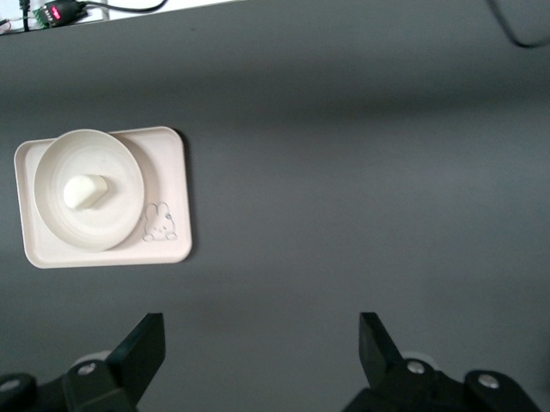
What's the z-distance of the spot at (89, 308) from the camera in m?
0.581 m
How far away from the viewer does the spot at (522, 165) sit in m?
0.479 m
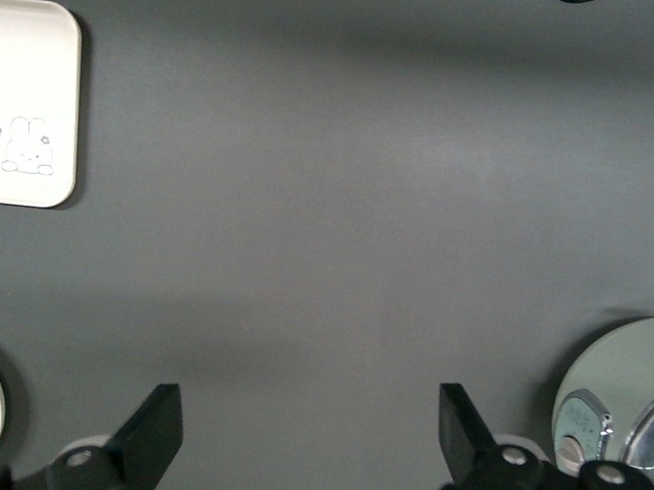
What's the z-distance of the spot at (33, 480) from the camera in m?
0.110 m
How far away from the viewer does the spot at (87, 343) sit in m?
0.525 m
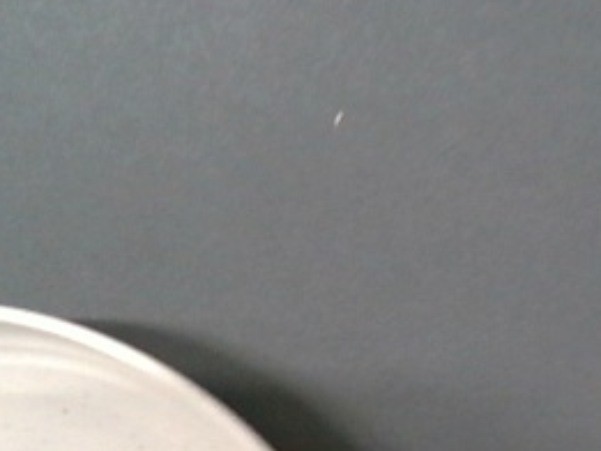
What's the z-distance of the spot at (316, 242) from the camera in m?
0.216 m
How far away from the viewer does the spot at (569, 173) sit in m?
0.196 m
